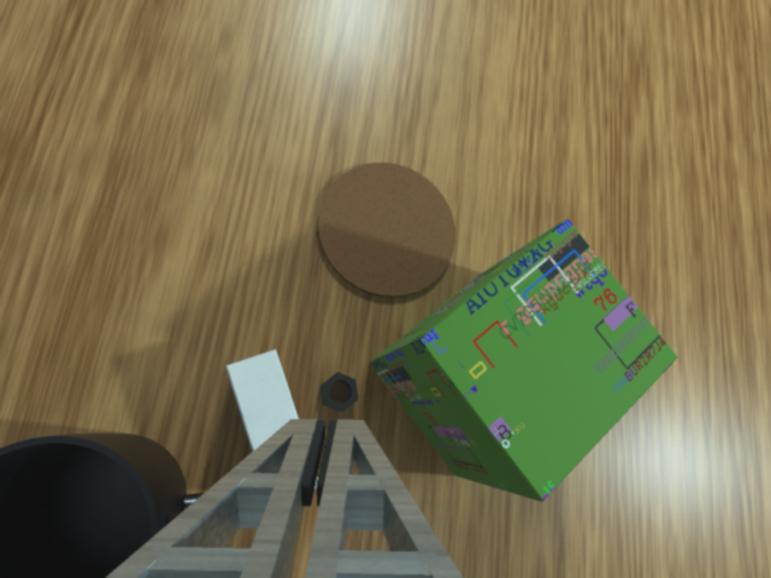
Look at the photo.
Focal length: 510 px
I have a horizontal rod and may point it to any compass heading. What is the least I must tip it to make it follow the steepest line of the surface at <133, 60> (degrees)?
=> 0 deg.
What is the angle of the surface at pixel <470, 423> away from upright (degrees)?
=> 0 deg.
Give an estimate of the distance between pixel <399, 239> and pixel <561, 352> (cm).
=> 13 cm.
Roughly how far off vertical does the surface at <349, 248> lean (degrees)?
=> 90 deg.
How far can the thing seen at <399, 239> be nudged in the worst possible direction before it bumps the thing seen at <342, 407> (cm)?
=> 5 cm.
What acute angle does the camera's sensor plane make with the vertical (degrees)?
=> 71 deg.
